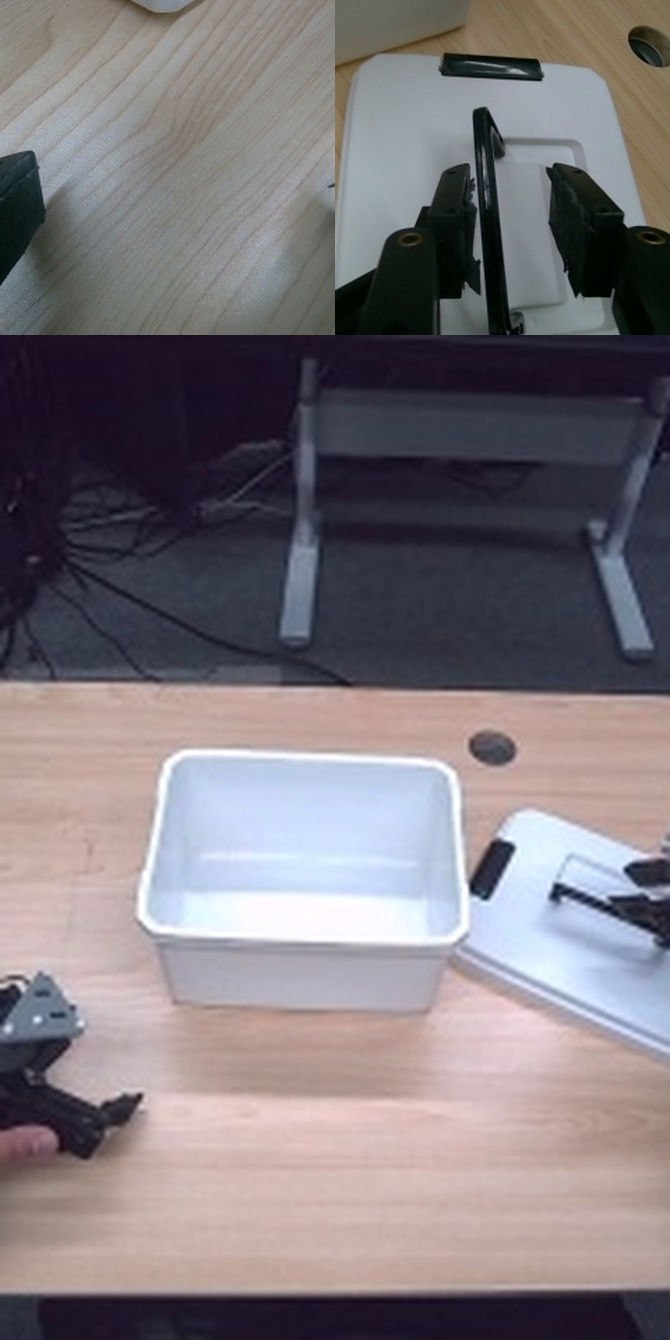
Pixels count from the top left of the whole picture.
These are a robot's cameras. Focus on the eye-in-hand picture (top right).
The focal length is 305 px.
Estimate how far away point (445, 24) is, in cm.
22.5
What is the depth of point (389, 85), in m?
0.182
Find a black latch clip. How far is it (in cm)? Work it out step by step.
Location: (490, 67)
Endpoints: (442, 64), (540, 69)
Apparent size = √((540 − 442)² + (69 − 64)²) = 98 px
Real size ≈ 6.6 cm
Depth = focal length × real size ÷ apparent size = 305 × 6.6 ÷ 98 = 20.5 cm
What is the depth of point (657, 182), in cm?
22.7
